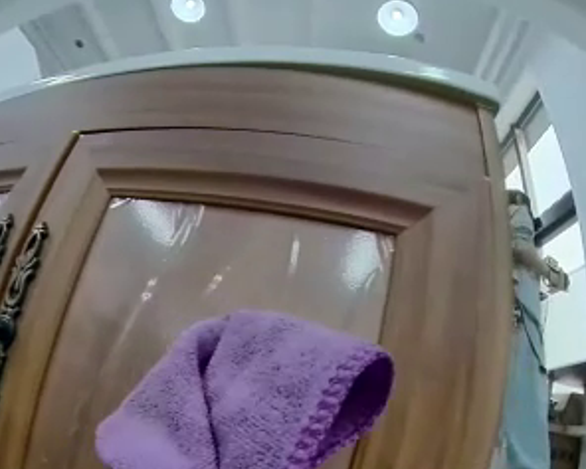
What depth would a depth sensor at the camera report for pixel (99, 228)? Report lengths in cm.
Maybe 16 cm.
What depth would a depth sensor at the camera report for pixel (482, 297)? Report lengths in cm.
Maybe 13 cm.
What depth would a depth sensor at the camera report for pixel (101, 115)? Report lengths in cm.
Maybe 21 cm.
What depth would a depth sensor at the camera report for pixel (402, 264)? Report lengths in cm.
Maybe 15 cm.
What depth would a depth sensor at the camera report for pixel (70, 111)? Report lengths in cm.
Maybe 22 cm.
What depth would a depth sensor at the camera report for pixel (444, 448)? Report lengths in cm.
Maybe 10 cm.
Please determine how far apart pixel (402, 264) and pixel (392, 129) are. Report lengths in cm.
The distance is about 9 cm.
